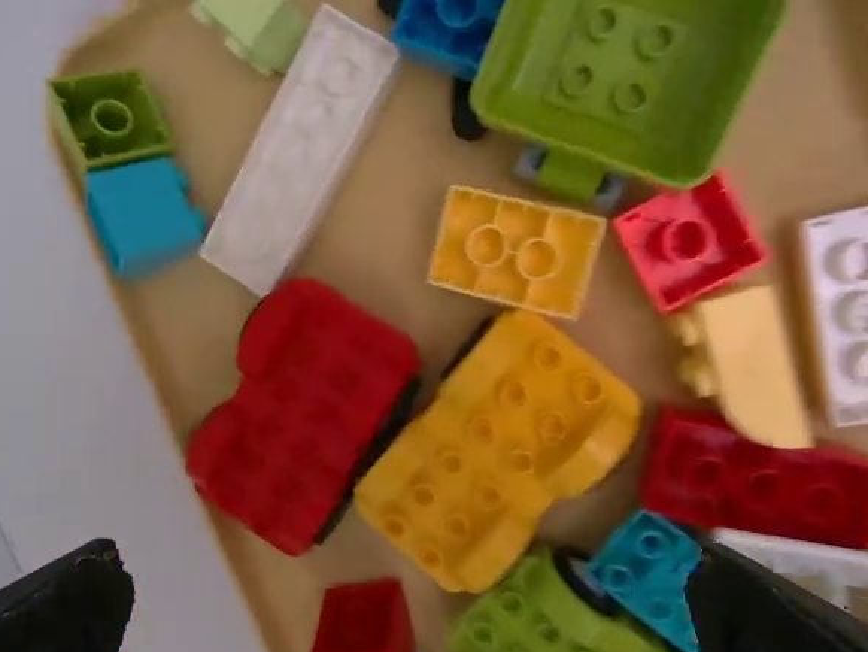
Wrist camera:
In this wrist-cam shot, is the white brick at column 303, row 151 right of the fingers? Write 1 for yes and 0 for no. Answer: 0
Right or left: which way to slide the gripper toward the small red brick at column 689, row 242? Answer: right
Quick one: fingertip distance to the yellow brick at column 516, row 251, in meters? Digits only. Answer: 0.117
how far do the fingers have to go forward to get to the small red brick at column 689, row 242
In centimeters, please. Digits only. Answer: 10.3
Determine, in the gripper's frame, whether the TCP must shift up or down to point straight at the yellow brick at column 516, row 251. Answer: up
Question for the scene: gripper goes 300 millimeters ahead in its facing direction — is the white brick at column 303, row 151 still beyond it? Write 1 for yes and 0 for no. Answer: 0
